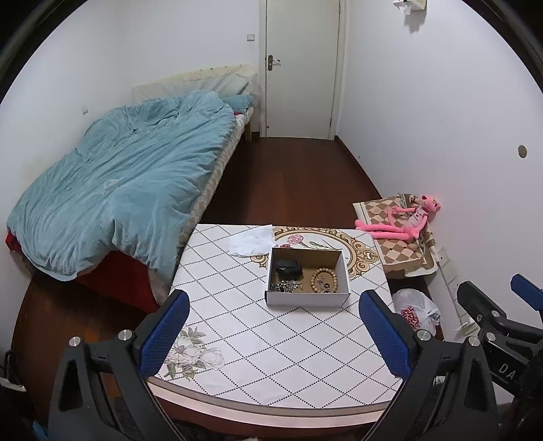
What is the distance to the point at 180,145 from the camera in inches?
32.12

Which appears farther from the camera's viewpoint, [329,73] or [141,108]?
[329,73]

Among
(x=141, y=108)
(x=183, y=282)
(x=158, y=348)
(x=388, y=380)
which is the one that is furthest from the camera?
(x=141, y=108)

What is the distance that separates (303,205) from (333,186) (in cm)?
38.7

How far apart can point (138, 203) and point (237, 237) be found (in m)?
0.30

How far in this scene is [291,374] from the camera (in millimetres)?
346

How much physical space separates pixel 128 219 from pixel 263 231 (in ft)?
1.26

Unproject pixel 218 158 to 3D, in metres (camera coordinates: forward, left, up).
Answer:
(0.981, 0.274, 0.365)

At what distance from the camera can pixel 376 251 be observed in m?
0.58

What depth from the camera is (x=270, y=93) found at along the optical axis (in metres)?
1.99

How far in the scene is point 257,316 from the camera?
0.44 metres

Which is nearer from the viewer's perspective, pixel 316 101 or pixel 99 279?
pixel 99 279

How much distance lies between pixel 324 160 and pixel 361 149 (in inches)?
15.84

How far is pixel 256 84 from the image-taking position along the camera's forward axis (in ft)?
6.01

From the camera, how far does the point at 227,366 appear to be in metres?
0.35

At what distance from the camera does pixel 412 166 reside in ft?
3.24

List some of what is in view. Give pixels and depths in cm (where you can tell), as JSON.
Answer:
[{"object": "crumpled white tissue", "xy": [253, 242], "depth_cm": 59.1}, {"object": "table", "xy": [237, 339], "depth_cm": 40.1}, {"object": "wooden bead bracelet", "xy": [325, 280]}, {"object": "small dark case", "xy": [289, 267], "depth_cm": 48.0}, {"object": "open cardboard box", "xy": [306, 276], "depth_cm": 51.7}]

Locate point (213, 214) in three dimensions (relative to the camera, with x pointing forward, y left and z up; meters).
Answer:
(1.363, 0.396, 0.106)
